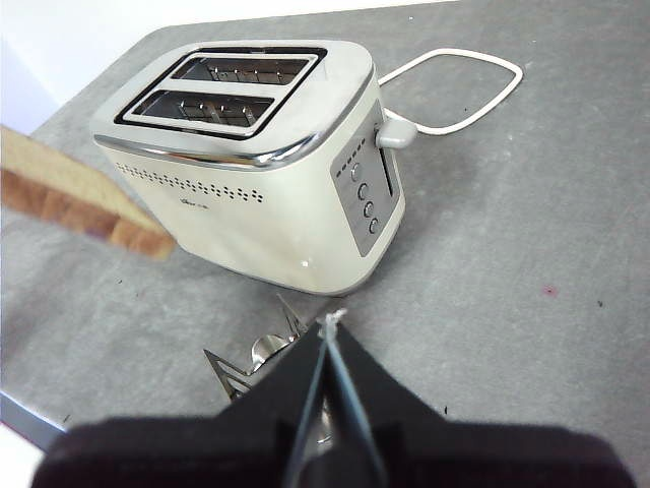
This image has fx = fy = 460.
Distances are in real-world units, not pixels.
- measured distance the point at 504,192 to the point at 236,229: 0.27 m
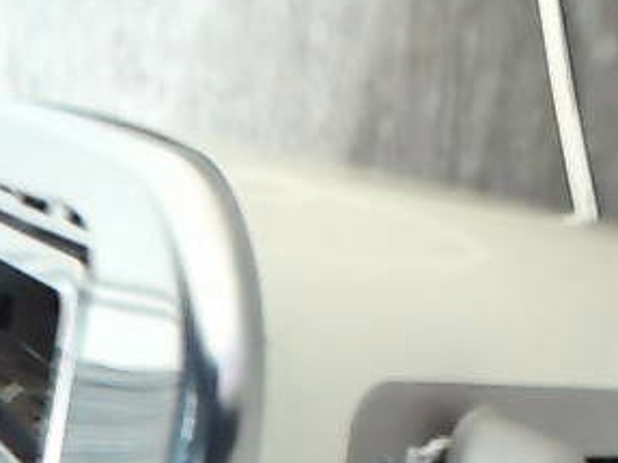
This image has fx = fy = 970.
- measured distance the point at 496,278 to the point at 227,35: 0.40 m
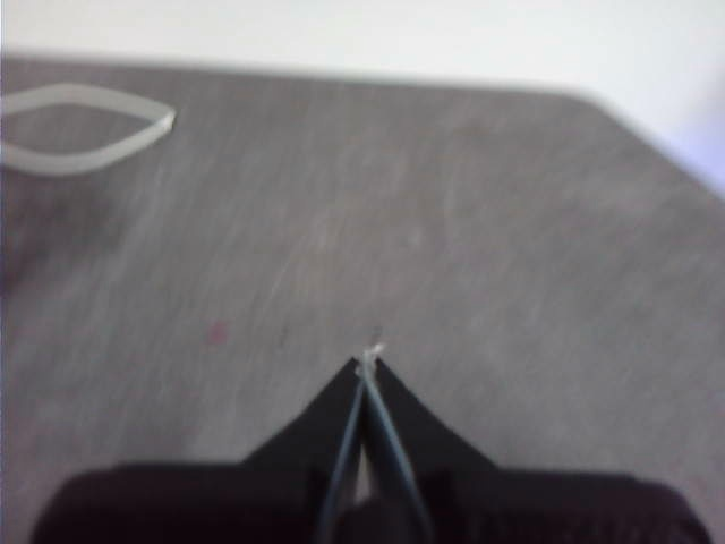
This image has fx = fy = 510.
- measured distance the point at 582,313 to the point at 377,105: 0.39 m
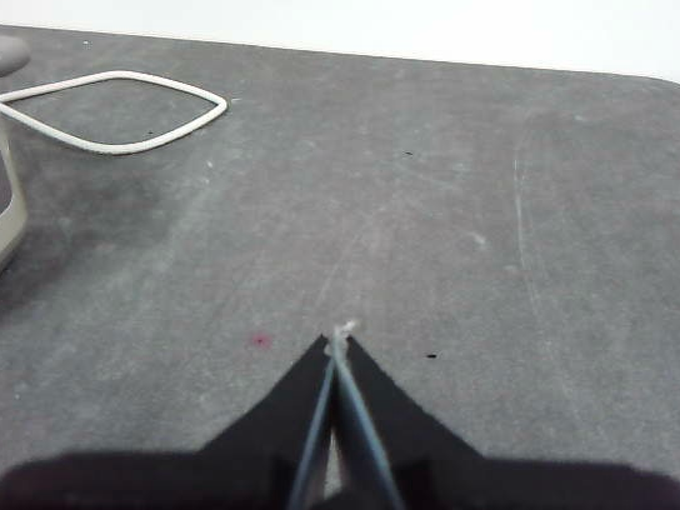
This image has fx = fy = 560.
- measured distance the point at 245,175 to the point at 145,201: 0.08 m
